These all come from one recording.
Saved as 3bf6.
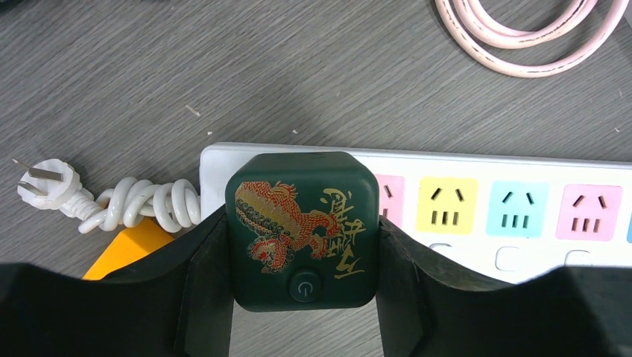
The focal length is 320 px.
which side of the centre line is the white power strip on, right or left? right
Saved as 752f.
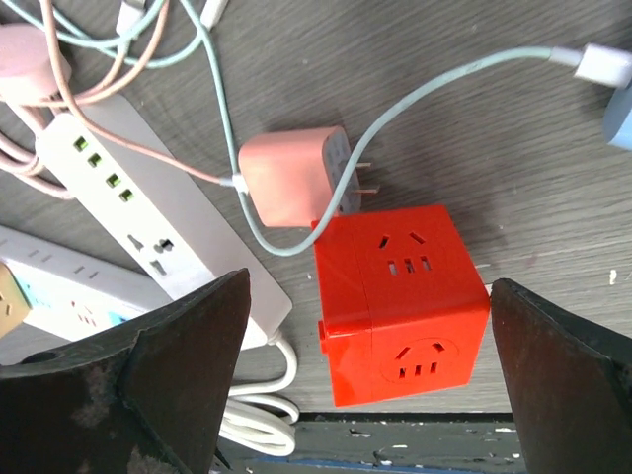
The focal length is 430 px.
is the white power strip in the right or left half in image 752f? left
